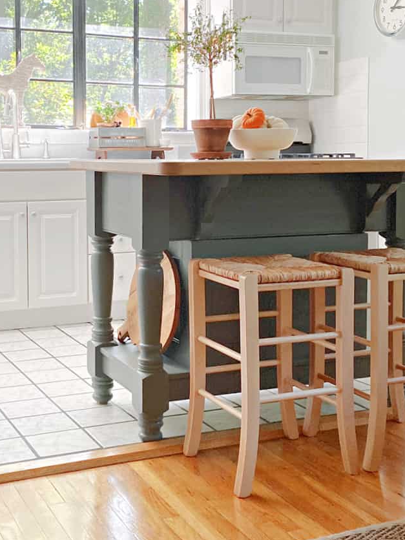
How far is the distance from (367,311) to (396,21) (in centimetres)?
240

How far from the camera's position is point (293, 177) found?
9.32 feet

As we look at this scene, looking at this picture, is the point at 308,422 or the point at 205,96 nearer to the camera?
the point at 308,422

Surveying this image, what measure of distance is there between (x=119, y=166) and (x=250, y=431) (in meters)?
0.96

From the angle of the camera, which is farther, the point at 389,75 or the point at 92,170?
the point at 389,75

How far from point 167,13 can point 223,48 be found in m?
2.48

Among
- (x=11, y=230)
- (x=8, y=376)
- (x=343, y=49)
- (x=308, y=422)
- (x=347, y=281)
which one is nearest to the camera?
(x=347, y=281)

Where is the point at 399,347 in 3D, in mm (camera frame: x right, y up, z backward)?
(676, -263, -2815)

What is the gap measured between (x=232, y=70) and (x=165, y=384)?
9.56ft

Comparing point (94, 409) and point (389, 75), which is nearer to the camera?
point (94, 409)

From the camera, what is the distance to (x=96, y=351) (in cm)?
301

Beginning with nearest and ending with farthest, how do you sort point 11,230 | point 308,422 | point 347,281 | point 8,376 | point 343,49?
point 347,281
point 308,422
point 8,376
point 11,230
point 343,49

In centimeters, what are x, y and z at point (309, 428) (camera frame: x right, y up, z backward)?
(36, -53, -275)

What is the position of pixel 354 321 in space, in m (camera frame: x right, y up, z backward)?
(0.56, -0.19, -3.02)

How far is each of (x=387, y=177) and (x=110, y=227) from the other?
1.03 metres

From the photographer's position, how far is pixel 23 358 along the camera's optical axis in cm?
368

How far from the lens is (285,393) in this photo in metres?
2.46

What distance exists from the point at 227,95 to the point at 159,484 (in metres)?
3.29

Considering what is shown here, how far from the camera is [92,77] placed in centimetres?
508

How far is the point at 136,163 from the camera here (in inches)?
97.3

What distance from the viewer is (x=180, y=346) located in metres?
2.82

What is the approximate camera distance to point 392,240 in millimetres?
3055

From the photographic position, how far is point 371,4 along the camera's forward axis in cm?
501
